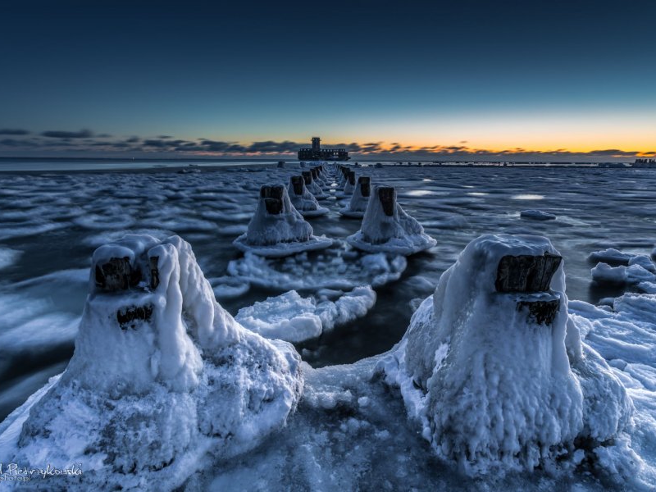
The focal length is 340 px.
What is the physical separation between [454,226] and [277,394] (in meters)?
10.1

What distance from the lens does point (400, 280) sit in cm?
624

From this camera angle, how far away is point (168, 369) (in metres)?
2.03

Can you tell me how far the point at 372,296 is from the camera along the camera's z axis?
5.25m

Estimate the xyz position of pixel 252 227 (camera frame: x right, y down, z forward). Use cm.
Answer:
(-176, -42, 777)

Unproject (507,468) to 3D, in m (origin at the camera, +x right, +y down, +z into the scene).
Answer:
(1.07, 1.33, 2.04)

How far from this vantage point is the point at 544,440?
207 centimetres

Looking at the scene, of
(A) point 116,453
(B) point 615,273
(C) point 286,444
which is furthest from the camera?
(B) point 615,273

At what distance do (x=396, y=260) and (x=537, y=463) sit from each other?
5187 millimetres

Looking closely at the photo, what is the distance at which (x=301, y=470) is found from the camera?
205cm

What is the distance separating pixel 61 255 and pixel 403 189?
20704 millimetres

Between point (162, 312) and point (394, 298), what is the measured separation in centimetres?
405

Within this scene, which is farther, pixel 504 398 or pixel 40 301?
pixel 40 301

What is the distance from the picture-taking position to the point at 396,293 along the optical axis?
5.62 metres

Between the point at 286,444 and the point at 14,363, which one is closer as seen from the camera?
the point at 286,444

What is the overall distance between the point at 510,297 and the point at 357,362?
1852 millimetres

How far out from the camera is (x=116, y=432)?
1.84 m

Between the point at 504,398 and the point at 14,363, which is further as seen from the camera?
the point at 14,363

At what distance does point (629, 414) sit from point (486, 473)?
3.84 feet

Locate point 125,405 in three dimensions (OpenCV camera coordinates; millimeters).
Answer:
(-1163, 917, 1918)

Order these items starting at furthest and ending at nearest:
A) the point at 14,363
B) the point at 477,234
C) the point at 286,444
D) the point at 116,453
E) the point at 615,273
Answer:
1. the point at 477,234
2. the point at 615,273
3. the point at 14,363
4. the point at 286,444
5. the point at 116,453

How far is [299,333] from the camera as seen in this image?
13.3ft

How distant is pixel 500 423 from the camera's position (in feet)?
6.63
